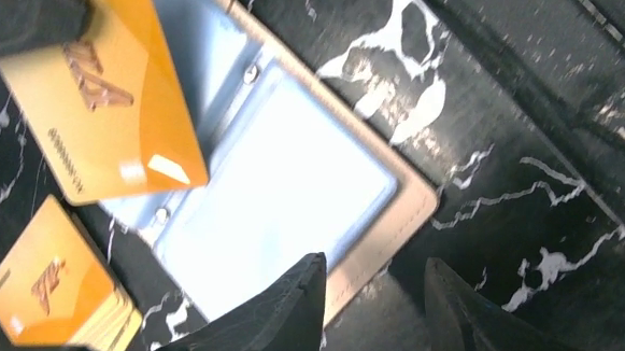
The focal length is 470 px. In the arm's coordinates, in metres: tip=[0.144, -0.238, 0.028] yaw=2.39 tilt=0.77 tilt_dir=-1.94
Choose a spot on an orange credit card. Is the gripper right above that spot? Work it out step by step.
Orange credit card: pixel (95, 85)
Spot straight below the gripper: (384, 257)
Gap right in the image ≈ -0.093 m
Gap up in the image ≈ 0.057 m
Image right, in the arm's axes = (cos(yaw), sin(yaw)) = (cos(2.39), sin(2.39)) = (-0.731, 0.683)
Image up, in the arm's axes = (-sin(yaw), cos(yaw)) = (-0.683, -0.731)
Move = gap right × image right + gap up × image up = -0.093 × (-0.731, 0.683) + 0.057 × (-0.683, -0.731) = (0.029, -0.105) m
Target = tip + move = (0.144, -0.238) + (0.029, -0.105) = (0.173, -0.343) m
Distance to move = √(0.029² + (-0.105)²) = 0.109 m
Lined up (within 0.02 m)? 0.109 ≥ 0.02, so no
